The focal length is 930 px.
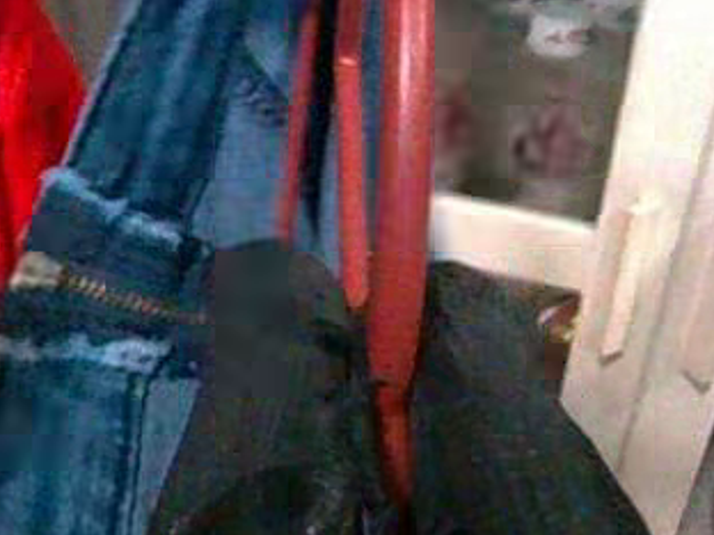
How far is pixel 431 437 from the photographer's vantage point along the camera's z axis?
0.231ft

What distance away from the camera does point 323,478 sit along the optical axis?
6.5 centimetres

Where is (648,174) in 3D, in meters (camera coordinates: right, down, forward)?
(0.222, -0.072, 0.723)

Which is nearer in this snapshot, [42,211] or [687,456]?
[42,211]

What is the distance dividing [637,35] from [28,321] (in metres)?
0.603

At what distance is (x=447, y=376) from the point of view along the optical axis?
7.3cm

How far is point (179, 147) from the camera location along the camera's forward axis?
158 mm

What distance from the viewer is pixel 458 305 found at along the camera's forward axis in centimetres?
8.0

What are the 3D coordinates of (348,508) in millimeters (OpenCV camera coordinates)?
(-1, 16, 64)

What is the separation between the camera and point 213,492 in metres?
0.065

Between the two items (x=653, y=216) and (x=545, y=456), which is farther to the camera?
(x=653, y=216)

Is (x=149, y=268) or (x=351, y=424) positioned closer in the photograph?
(x=351, y=424)

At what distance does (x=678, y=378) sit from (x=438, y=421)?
0.790 meters

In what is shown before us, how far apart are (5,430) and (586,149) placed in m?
0.695

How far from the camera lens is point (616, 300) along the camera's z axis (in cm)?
78.1

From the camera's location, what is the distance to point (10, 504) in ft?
0.461
